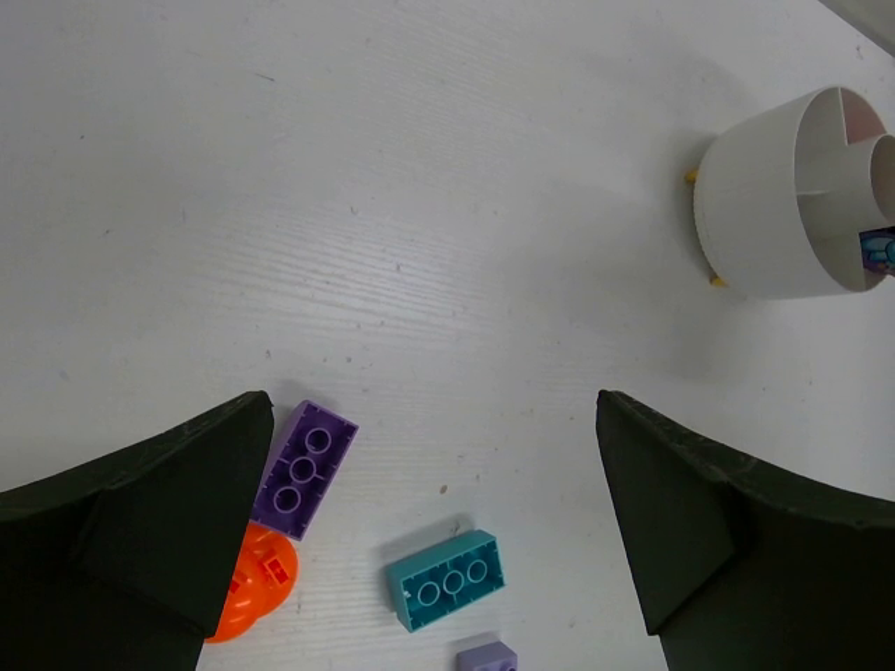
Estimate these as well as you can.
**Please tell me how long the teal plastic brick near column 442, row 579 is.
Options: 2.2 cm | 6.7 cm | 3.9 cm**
6.7 cm

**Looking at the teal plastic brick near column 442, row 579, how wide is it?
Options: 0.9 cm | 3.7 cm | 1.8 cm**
3.7 cm

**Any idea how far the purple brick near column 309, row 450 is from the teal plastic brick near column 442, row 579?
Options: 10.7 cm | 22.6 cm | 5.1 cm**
10.7 cm

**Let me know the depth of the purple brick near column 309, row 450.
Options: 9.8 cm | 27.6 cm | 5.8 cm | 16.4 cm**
27.6 cm

